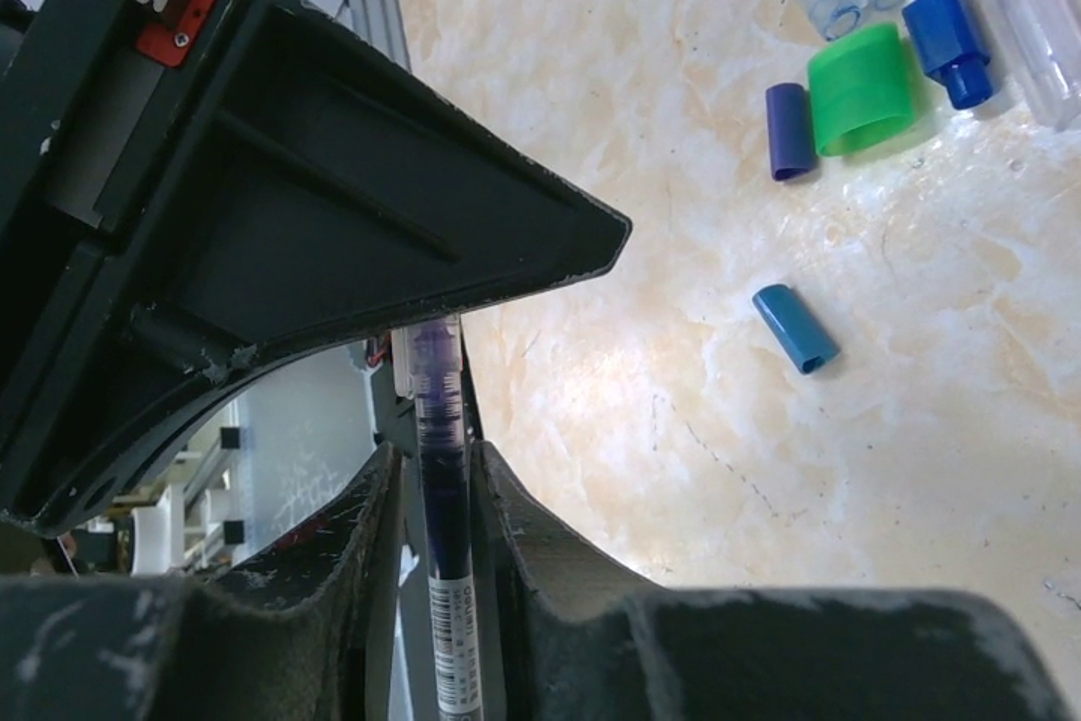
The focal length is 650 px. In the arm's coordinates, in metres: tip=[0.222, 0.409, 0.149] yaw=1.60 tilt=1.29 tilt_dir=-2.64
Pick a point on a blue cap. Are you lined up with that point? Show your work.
Blue cap: pixel (943, 48)
Going straight down, the gripper lands at: (438, 454)
Offset right in the image ≈ 0.068 m
Offset up in the image ≈ 0.109 m
Image right, in the arm's axes = (cos(yaw), sin(yaw)) = (cos(1.60), sin(1.60)) = (-0.029, 1.000)
Image up, in the arm's axes = (-sin(yaw), cos(yaw)) = (-1.000, -0.029)
Move = offset right × image right + offset up × image up = 0.068 × (-0.029, 1.000) + 0.109 × (-1.000, -0.029) = (-0.111, 0.065) m
Target = tip + move = (0.222, 0.409) + (-0.111, 0.065) = (0.111, 0.474) m
Distance to move = √((-0.111)² + 0.065²) = 0.129 m
Lined up (within 0.02 m)? 0.129 ≥ 0.02, so no
